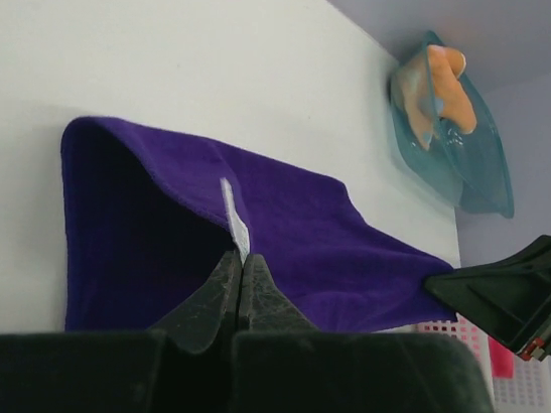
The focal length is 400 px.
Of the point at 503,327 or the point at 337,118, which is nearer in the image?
the point at 503,327

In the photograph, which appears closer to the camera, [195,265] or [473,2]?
[195,265]

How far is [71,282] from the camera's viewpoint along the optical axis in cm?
24.2

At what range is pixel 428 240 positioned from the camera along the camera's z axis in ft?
2.188

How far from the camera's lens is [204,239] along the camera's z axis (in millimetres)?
284

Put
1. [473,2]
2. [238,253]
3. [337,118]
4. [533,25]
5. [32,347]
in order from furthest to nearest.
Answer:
[533,25] > [473,2] > [337,118] > [238,253] > [32,347]

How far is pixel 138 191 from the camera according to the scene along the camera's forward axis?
0.275m

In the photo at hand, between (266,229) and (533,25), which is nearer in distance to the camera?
(266,229)

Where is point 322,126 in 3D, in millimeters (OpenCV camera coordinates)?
(58, -99, 494)

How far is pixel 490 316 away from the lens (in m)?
0.325

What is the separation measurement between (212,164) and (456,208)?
2.100 feet

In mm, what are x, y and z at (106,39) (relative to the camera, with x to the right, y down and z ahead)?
(-130, -128, 299)

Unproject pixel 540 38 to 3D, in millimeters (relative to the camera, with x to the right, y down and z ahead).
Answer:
(432, -273, 661)

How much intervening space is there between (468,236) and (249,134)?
620mm

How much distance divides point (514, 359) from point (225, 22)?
0.747 meters

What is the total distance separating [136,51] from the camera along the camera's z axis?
316mm

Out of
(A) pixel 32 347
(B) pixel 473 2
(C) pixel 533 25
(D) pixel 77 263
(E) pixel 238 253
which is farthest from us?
(C) pixel 533 25

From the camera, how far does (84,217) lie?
0.255 metres

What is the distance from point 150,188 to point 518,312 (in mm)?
304

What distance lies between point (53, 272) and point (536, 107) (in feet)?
2.865

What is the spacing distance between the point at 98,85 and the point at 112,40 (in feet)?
0.137

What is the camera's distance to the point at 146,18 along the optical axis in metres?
0.329

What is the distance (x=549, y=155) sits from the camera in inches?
29.73
